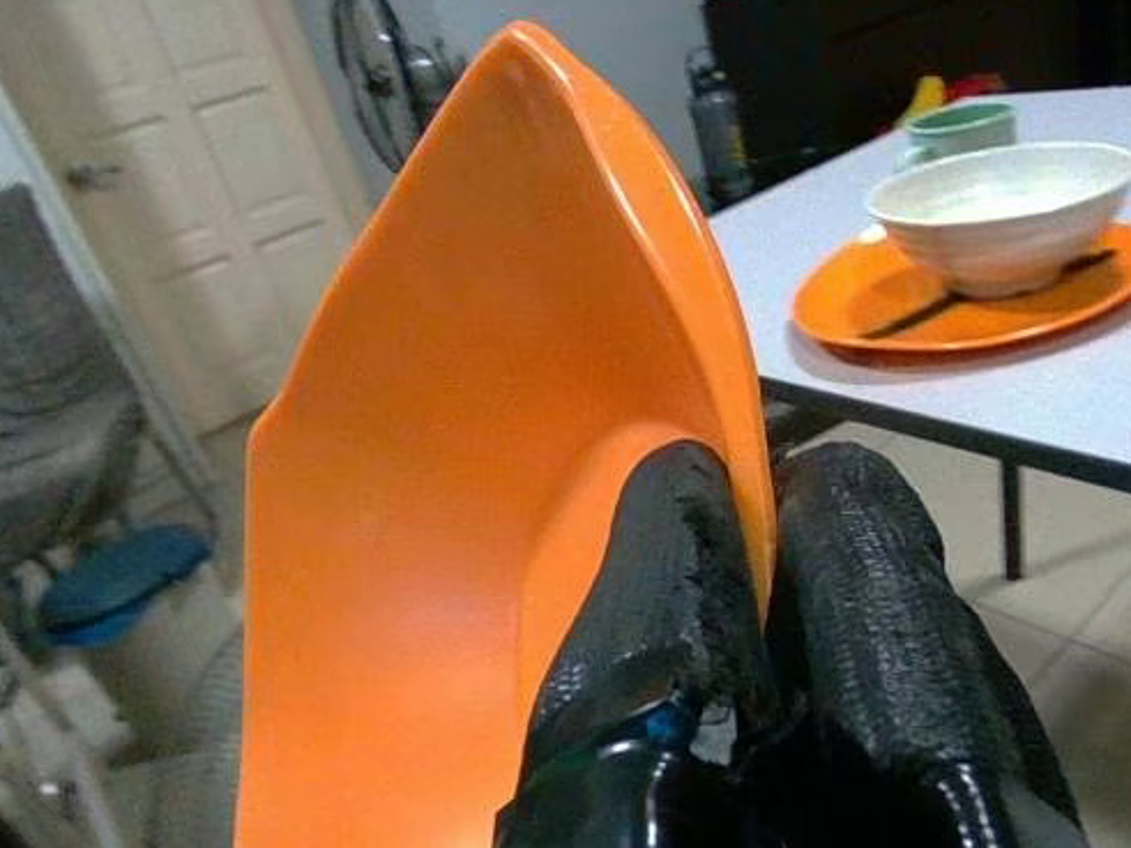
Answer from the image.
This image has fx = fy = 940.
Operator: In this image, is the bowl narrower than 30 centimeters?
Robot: yes
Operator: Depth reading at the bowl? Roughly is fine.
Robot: 51 centimeters
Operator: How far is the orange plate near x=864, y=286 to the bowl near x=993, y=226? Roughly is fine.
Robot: 14 centimeters
